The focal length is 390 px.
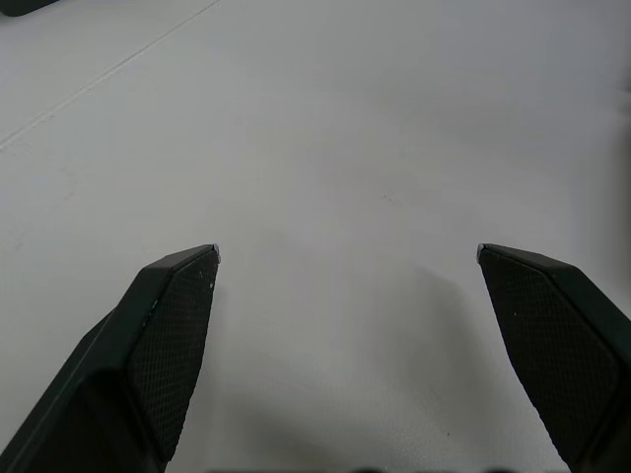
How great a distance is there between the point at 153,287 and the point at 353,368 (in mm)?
58

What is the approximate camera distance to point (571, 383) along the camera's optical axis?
66 millimetres

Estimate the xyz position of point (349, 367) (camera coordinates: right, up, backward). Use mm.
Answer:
(9, -35, -104)

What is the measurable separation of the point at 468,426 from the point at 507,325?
0.027m

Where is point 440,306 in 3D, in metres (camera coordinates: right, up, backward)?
(0.036, -0.021, -0.111)

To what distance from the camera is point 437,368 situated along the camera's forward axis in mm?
102

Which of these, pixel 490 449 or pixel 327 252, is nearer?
pixel 490 449

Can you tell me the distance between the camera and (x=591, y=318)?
6.3cm

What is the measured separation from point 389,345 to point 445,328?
0.016m

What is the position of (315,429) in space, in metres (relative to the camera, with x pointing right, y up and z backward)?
(0.000, -0.048, -0.096)

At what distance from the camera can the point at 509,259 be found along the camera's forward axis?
8.7cm

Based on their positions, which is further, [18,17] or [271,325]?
[18,17]

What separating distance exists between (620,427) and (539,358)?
19 millimetres

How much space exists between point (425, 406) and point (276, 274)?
5.5 centimetres

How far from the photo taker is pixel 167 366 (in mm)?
68

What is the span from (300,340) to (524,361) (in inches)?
2.19

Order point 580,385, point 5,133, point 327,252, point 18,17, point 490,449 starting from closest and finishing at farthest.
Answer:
point 580,385 → point 490,449 → point 327,252 → point 5,133 → point 18,17

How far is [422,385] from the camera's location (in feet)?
0.327

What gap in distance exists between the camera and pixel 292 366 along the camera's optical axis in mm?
104

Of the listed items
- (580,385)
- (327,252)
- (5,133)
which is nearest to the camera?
(580,385)

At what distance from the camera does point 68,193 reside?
144 millimetres

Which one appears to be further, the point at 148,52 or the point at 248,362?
the point at 148,52

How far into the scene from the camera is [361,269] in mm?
120
